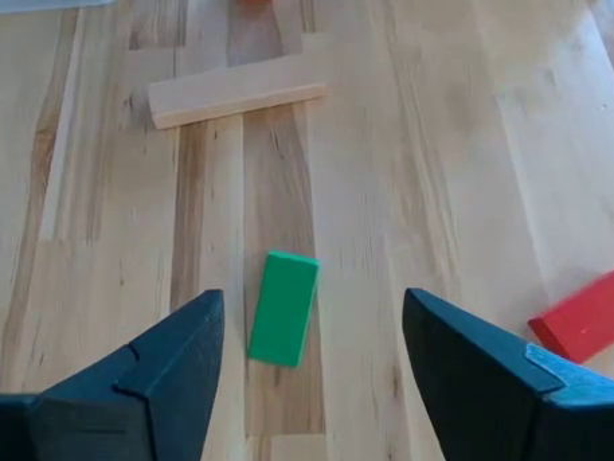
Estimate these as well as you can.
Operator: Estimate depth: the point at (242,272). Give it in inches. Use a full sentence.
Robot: Along the camera's viewing axis, the point at (242,272) is 10.5 inches out.
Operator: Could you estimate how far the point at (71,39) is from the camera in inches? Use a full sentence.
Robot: The camera sees the point at (71,39) at a depth of 12.8 inches.
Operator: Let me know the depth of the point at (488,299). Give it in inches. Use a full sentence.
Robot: The range from the camera to the point at (488,299) is 10.5 inches.
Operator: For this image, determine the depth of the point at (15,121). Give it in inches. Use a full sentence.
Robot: The z-distance from the camera to the point at (15,121) is 11.7 inches.
